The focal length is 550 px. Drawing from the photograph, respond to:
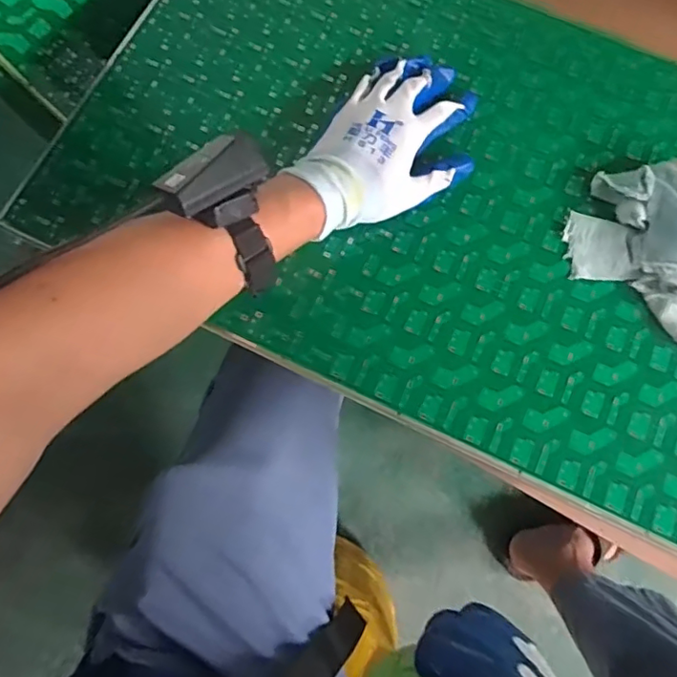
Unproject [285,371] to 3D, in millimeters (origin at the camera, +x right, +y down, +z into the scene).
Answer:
(-49, 30, 557)

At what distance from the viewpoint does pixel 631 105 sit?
1.499 ft

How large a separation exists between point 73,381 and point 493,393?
0.938 feet

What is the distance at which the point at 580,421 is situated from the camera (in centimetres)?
42.1

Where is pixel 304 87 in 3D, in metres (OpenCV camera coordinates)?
(-0.030, -0.227, 0.476)

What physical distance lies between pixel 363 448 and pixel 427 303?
0.517 meters

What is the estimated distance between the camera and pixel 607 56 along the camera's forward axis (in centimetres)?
46.2

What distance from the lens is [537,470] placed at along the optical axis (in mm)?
418

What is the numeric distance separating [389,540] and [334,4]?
0.765 m

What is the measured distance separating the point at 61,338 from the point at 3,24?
0.422 metres

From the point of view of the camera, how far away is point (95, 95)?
0.489 metres

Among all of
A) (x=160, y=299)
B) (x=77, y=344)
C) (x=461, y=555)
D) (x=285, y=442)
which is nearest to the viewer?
(x=77, y=344)

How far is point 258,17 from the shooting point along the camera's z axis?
49.0 cm

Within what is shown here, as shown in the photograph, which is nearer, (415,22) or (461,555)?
(415,22)

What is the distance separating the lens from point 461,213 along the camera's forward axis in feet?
1.480

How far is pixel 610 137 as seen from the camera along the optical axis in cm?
45.3

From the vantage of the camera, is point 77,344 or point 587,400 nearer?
point 77,344

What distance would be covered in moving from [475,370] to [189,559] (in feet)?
0.886

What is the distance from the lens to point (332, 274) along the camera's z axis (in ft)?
1.478

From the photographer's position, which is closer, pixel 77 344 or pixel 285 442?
pixel 77 344

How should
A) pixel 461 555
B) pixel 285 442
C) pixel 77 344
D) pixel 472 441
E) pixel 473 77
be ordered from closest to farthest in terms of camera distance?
pixel 77 344 → pixel 472 441 → pixel 473 77 → pixel 285 442 → pixel 461 555

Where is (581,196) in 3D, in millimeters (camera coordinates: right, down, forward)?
(213, -124, 448)

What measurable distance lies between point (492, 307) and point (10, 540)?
0.877 m
